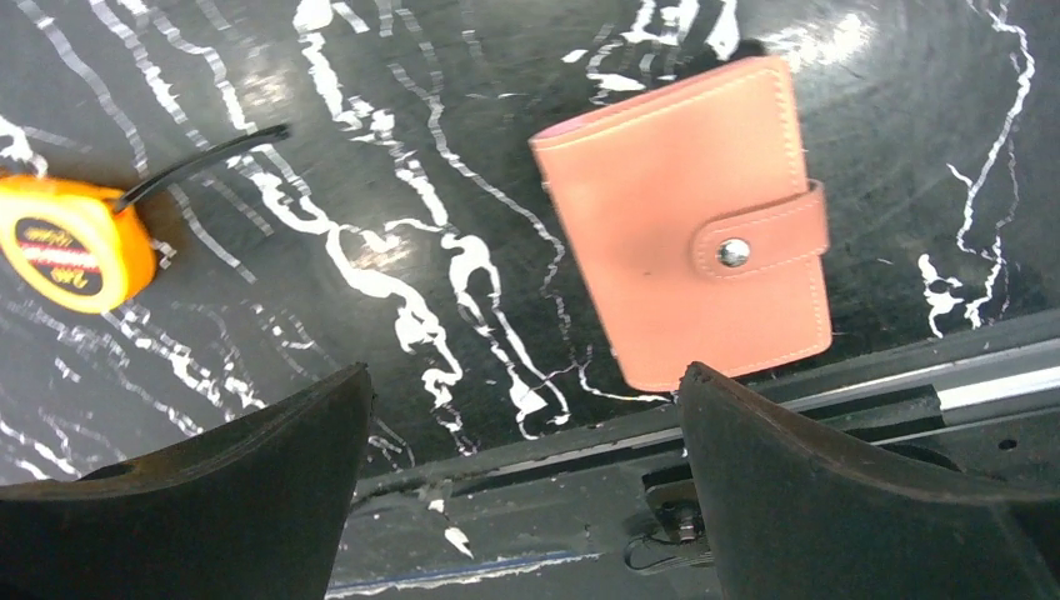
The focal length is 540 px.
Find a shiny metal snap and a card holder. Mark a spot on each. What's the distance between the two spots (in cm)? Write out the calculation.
Shiny metal snap: at (734, 250), depth ≈ 17.1 cm
Card holder: at (690, 205), depth ≈ 16.9 cm
Difference in the image plane ≈ 2.0 cm
Depth difference = 17.1 - 16.9 = 0.2 cm
Straight-line distance = sqrt(difference in the image plane^2 + depth difference^2) = sqrt(2.0^2 + 0.2^2) = 2.0 cm
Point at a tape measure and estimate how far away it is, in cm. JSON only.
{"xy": [75, 238], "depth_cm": 22.1}
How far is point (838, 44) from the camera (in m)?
0.156
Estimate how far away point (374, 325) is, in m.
0.246
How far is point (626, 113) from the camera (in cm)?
16.1
